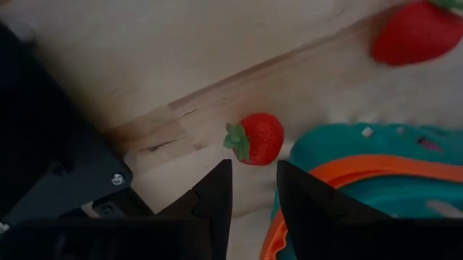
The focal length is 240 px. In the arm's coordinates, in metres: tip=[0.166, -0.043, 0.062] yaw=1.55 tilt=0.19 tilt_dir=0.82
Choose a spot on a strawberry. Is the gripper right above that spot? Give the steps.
Strawberry: at (255, 139)
Going straight down, the gripper lands at: (239, 129)
Offset right in the image ≈ 0.012 m
Offset up in the image ≈ -0.010 m
Image right, in the arm's axes = (cos(yaw), sin(yaw)) = (cos(1.55), sin(1.55)) = (0.021, 1.000)
Image up, in the arm's axes = (-sin(yaw), cos(yaw)) = (-1.000, 0.021)
Move = offset right × image right + offset up × image up = 0.012 × (0.021, 1.000) + (-0.010) × (-1.000, 0.021) = (0.010, 0.012) m
Goal = tip + move = (0.166, -0.043) + (0.010, 0.012) = (0.176, -0.031) m
Distance to move = √(0.010² + 0.012²) = 0.016 m
Lined up (within 0.02 m)? 0.016 < 0.02, so yes
